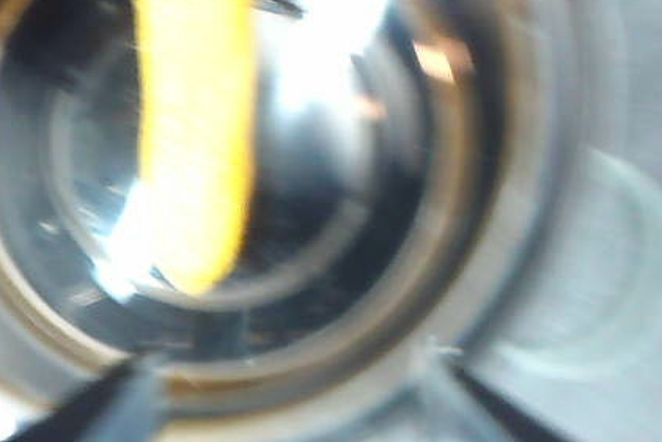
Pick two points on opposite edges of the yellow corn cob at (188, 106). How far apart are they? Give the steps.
Physical span ≈ 4.4 cm
Endpoints: (142, 107), (254, 105)
Span in pixels = √((254 − 142)² + (107 − 105)²) = 112 px
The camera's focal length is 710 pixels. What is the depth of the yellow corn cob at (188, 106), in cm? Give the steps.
Depth = focal length × physical span / span in pixels = 710 × 4.4 / 112 = 27.9 cm
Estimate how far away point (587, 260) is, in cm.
33.9
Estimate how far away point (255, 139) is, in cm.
28.5
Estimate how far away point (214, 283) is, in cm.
27.9
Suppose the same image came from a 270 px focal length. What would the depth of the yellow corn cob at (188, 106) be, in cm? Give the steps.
Depth = focal length × physical span / span in pixels = 270 × 4.4 / 112 = 10.6 cm
